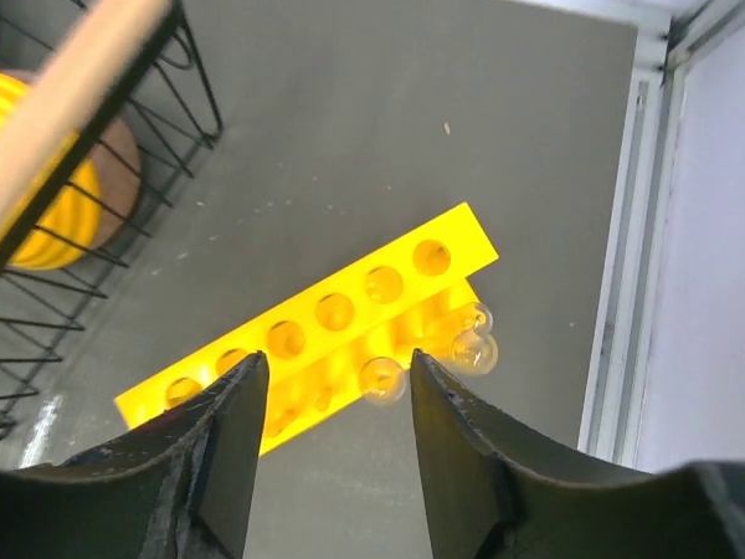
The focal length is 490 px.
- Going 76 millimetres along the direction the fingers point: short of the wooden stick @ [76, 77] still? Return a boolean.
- True
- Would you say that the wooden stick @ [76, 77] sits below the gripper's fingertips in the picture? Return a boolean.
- False.
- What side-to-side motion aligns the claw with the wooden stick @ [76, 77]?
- 98 millimetres left.
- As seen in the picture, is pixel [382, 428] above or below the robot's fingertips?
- Below.
